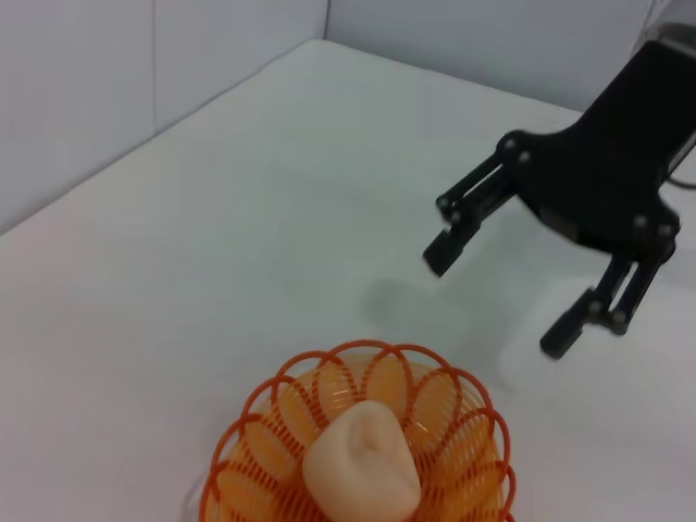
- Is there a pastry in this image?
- Yes.
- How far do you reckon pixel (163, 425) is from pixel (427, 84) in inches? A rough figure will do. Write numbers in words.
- Twenty-three inches.
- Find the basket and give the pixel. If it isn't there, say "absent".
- (248, 436)
